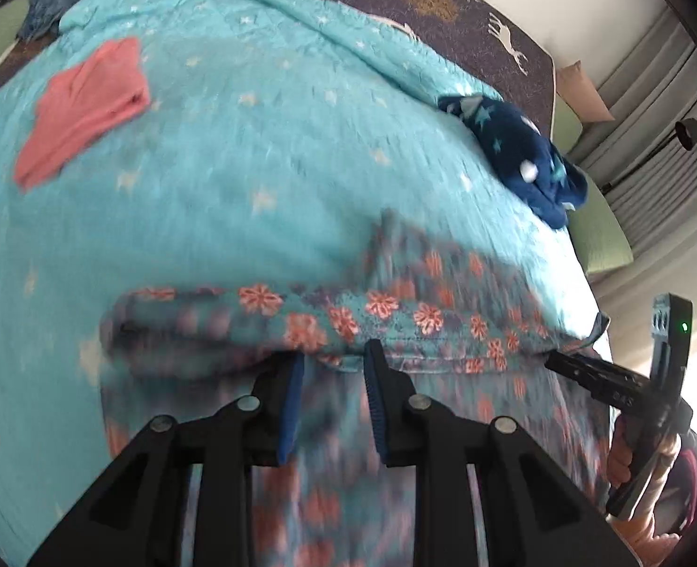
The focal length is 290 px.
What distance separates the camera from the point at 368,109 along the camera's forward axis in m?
0.286

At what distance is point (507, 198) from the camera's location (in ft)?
1.170

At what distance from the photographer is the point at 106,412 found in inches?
3.35

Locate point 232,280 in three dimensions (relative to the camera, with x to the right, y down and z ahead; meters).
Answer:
(-0.057, -0.001, 0.134)

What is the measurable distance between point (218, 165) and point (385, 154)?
0.154 meters

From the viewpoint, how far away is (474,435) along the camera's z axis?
69 mm

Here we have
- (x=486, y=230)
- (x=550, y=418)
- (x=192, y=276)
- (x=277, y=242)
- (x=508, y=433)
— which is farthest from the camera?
(x=486, y=230)

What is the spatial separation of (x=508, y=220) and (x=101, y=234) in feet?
1.325

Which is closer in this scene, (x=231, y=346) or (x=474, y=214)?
(x=231, y=346)

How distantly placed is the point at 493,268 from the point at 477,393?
0.125 m

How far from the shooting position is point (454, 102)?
0.501 m

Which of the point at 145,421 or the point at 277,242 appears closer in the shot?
the point at 145,421

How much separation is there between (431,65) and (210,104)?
0.658 m

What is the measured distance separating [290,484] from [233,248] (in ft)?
0.384

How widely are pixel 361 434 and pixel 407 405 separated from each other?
5.7 cm

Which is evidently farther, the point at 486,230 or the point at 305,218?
the point at 486,230

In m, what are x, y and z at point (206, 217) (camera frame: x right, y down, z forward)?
(-0.078, -0.036, 0.143)

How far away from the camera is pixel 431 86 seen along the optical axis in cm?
57.1

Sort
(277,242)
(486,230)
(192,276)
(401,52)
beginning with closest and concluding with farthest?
(192,276)
(277,242)
(486,230)
(401,52)

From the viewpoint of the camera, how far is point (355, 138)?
0.794 feet

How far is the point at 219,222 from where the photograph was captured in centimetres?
14.5

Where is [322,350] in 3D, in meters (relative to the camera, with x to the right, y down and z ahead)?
(-0.011, 0.027, 0.117)

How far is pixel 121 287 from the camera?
0.112 meters
